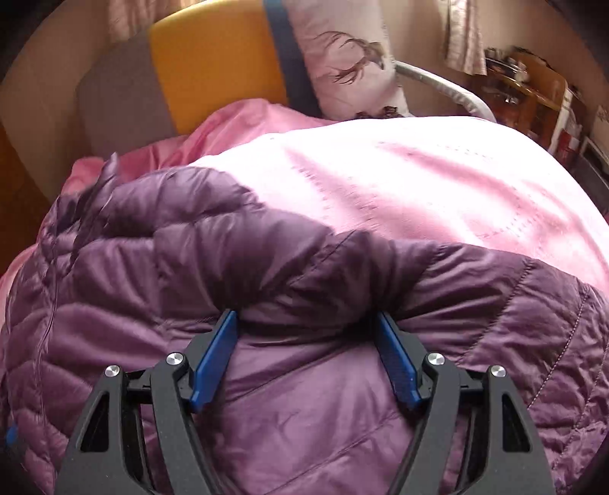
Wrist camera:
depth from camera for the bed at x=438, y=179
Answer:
approximately 4.9 in
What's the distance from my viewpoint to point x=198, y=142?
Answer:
approximately 22.3 in
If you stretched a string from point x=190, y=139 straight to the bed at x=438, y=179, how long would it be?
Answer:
approximately 26.7 in
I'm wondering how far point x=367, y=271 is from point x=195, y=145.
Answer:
approximately 26.1 in
